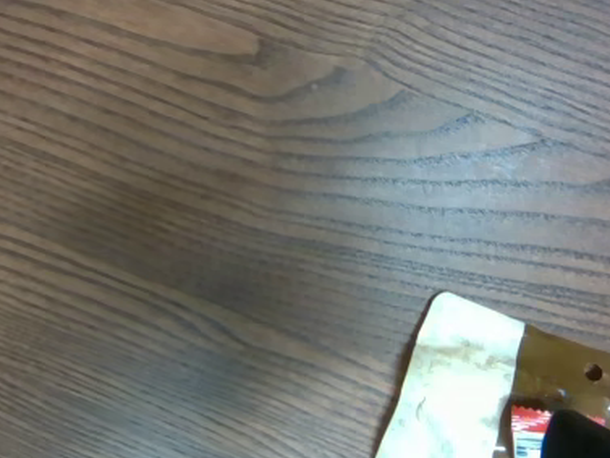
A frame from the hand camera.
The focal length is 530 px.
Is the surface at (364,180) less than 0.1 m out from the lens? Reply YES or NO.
NO
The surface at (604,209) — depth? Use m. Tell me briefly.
0.245 m.
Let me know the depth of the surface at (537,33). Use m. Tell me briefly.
Roughly 0.239 m.
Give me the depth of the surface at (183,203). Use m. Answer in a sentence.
It's 0.243 m away.
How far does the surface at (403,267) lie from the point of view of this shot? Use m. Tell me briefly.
Somewhere near 0.247 m.
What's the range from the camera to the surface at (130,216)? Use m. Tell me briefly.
Maybe 0.244 m.
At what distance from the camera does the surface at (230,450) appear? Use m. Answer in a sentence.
Its depth is about 0.255 m.
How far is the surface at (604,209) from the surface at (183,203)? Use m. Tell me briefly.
Straight line: 0.189 m.
